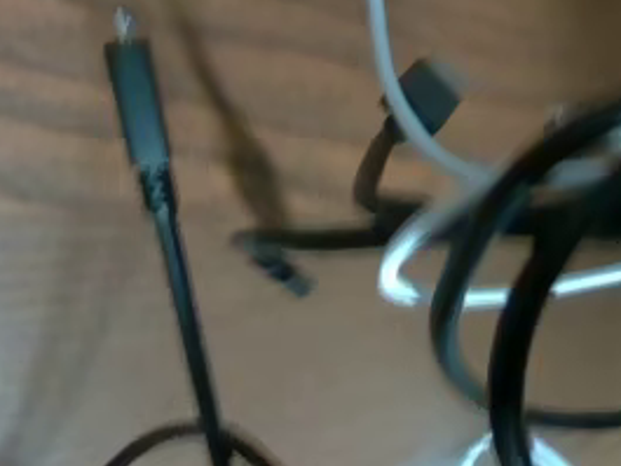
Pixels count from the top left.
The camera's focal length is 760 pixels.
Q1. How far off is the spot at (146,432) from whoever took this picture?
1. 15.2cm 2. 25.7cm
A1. 2.

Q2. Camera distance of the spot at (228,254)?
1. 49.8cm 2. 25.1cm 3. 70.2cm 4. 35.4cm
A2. 2.

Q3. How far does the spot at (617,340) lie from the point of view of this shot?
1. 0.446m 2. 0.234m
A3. 1.

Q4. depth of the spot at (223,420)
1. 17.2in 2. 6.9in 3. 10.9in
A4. 3.

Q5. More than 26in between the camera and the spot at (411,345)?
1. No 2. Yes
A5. 1.

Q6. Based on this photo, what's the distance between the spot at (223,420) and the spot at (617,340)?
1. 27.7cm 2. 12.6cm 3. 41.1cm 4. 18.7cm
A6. 1.

